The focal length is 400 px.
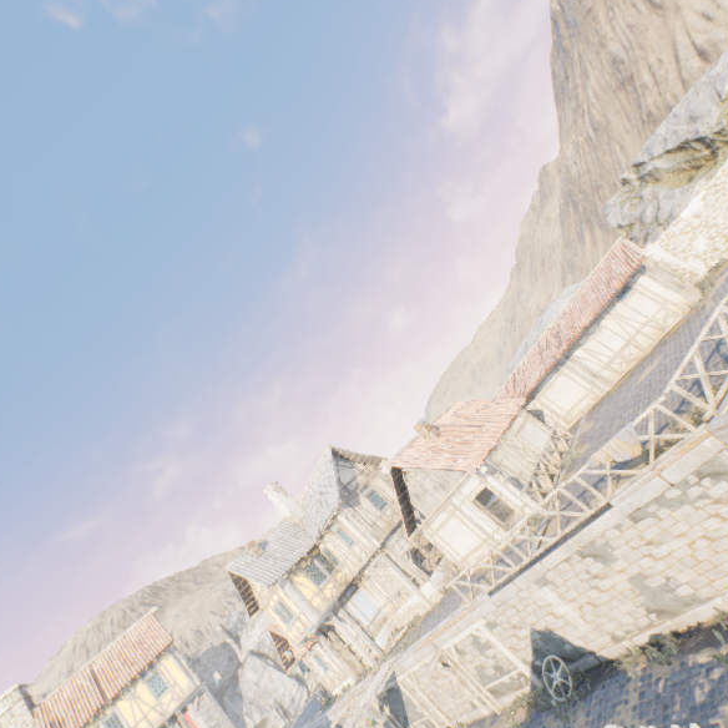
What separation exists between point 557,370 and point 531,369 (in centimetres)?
180

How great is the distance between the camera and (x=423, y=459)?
1786 centimetres

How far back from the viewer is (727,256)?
19.6 metres

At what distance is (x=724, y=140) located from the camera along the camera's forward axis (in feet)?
66.3

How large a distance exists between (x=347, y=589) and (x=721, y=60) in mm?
35515

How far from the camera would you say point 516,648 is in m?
13.9

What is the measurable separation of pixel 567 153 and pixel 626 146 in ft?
72.6

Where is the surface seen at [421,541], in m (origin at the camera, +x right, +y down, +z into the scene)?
(3.31, 10.21, 22.66)

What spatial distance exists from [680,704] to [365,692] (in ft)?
48.0

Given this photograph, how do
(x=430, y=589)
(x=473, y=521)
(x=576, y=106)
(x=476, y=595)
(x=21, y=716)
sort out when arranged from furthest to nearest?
(x=576, y=106) > (x=21, y=716) > (x=430, y=589) > (x=473, y=521) > (x=476, y=595)

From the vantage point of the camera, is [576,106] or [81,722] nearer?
[81,722]

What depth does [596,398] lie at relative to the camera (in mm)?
21942

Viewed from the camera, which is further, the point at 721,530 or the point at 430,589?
the point at 430,589

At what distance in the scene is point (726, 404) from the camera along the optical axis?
9.15m

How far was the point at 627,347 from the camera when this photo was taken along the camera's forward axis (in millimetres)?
20377

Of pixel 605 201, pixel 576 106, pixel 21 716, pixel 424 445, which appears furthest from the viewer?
pixel 576 106

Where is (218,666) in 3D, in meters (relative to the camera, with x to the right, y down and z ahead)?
(-20.40, 42.50, 54.97)

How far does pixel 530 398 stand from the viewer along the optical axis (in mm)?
24029

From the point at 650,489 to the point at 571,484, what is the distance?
18.4 ft

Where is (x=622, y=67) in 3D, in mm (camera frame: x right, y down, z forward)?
(30979, -35390, 48758)

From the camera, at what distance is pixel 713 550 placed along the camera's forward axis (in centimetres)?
954

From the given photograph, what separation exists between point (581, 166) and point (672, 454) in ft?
220

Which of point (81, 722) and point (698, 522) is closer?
point (698, 522)
